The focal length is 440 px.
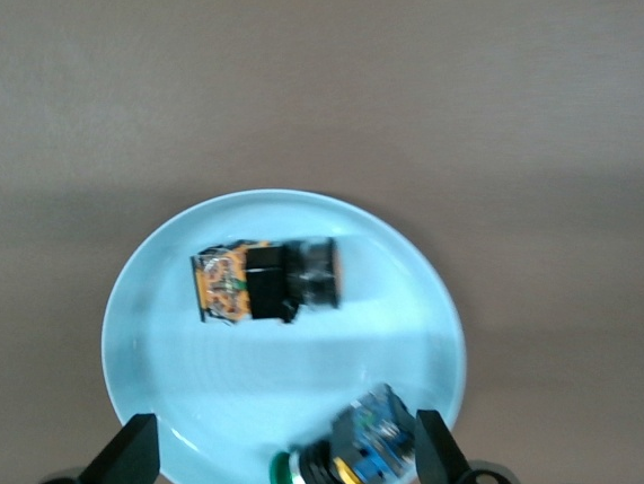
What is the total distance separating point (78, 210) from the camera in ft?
0.751

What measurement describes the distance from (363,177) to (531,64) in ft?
0.303

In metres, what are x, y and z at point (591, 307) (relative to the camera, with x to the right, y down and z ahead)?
(0.140, 0.034, 0.226)

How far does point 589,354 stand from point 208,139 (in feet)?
0.751

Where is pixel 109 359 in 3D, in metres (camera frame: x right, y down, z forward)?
(-0.112, 0.062, 0.227)

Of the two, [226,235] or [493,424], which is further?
[493,424]

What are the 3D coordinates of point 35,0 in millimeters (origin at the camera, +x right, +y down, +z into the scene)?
(-137, -115, 209)

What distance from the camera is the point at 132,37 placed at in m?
0.210

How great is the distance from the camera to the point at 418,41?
8.05 inches

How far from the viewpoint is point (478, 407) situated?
0.241m

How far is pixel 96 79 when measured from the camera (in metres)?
0.215

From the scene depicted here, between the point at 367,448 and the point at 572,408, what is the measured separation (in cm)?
12.0

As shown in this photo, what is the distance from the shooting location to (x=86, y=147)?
0.729 ft

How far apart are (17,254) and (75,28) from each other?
0.122 meters

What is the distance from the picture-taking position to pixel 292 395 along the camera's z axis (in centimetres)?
24.0

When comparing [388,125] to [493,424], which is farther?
[493,424]

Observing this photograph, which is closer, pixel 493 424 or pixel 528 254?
pixel 528 254

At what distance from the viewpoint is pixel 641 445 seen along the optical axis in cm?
24.0

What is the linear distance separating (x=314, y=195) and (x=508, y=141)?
0.319 feet

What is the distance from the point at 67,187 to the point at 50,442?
0.159m

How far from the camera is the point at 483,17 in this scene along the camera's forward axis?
0.660 feet
